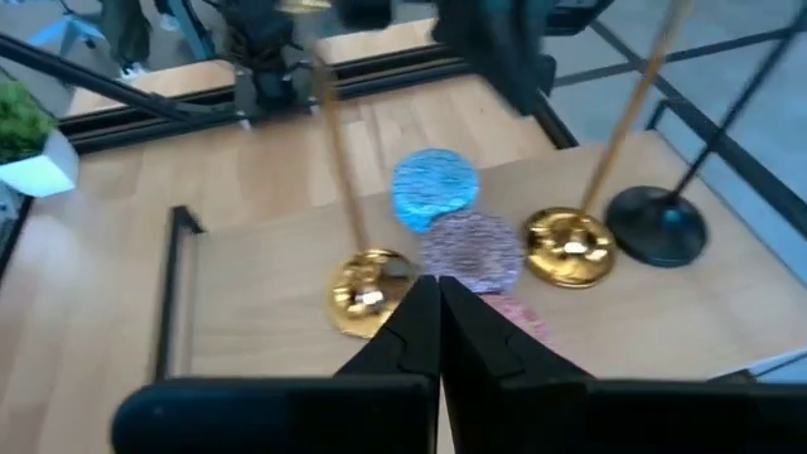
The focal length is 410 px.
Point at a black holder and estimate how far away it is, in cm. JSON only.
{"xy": [653, 221], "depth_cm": 29.0}
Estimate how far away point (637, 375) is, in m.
0.24
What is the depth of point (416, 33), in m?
0.74
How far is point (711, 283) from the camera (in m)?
0.27
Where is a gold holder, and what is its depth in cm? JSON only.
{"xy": [570, 240], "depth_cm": 28.3}
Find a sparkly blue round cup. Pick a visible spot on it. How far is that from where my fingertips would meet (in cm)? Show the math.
Where the fingertips would meet: pixel (441, 294), depth ≈ 10.9 cm
Sparkly blue round cup: pixel (435, 178), depth ≈ 29.0 cm
Ahead = object depth − fingertip depth = 29.0 − 10.9 = 18.1 cm
Right of the fingertips ≈ 1.3 cm
Down from the fingertips ≈ -5.1 cm
Distance = √(ahead² + right² + down²) = √(18.1² + 1.3² + (-5.1)²) = 18.8 cm
